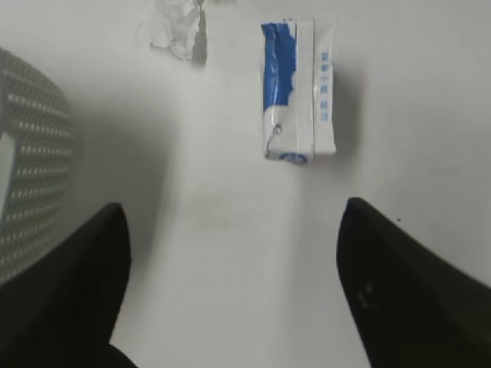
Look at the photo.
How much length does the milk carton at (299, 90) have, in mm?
roughly 61 millimeters
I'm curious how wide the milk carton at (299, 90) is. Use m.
roughly 0.029 meters
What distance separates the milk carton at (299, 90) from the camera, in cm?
roughly 17.5 centimeters
